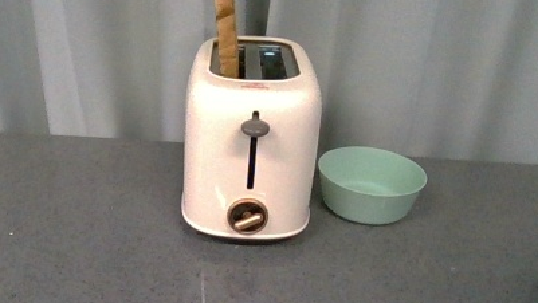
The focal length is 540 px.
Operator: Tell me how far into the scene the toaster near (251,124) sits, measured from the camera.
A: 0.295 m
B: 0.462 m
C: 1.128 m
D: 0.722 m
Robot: B
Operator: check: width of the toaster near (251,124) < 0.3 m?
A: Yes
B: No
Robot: A
